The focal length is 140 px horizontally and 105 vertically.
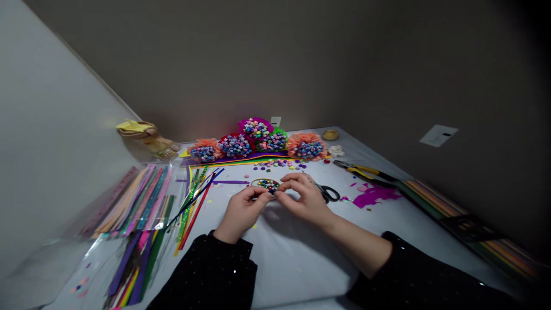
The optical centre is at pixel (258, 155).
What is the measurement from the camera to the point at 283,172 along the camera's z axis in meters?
0.42

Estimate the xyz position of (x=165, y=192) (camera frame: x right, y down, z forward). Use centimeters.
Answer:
(-26.6, 14.1, 38.9)

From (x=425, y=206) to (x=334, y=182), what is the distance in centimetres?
18.1

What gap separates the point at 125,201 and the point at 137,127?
0.27 metres

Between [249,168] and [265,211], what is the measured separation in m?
0.18

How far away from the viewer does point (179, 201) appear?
14.47 inches

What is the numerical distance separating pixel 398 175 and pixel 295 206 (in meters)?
0.35

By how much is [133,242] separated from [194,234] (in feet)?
0.38

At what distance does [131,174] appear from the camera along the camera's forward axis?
1.391ft

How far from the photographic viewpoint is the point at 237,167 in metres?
0.45

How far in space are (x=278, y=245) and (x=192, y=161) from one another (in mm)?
383

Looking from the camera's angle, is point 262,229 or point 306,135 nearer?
point 262,229

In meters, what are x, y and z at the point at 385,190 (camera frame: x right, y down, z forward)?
(0.323, 0.121, 0.345)

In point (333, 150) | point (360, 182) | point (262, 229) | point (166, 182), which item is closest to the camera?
point (262, 229)

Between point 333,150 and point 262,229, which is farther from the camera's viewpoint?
point 333,150

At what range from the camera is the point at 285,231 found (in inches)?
11.39

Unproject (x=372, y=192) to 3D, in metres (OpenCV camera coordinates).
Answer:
(0.294, 0.126, 0.347)

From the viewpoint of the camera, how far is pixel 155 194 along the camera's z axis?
1.232 ft

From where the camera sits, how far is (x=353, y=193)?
1.144ft

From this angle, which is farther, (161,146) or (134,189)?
(161,146)

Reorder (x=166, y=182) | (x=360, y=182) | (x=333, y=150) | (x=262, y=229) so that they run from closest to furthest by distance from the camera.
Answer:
1. (x=262, y=229)
2. (x=360, y=182)
3. (x=166, y=182)
4. (x=333, y=150)

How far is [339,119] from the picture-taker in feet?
2.49

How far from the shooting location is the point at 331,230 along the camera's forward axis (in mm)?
216
